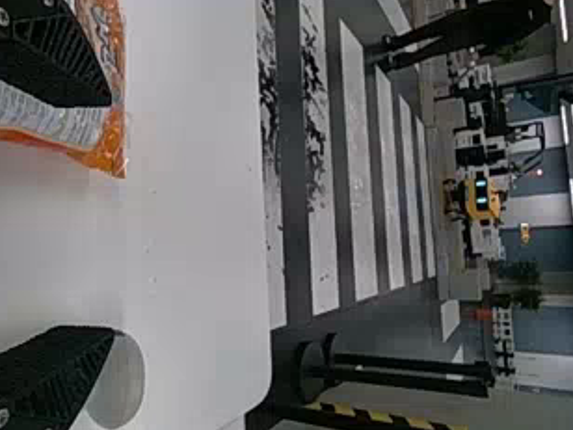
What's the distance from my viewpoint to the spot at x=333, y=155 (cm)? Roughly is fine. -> 287 cm
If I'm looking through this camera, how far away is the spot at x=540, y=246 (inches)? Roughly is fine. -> 444 in
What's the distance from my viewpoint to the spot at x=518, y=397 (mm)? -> 2304 mm
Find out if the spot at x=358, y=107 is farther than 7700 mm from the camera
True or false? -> False
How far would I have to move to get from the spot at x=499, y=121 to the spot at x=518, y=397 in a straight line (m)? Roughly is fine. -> 7.91 m
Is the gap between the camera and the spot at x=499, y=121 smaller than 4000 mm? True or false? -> False
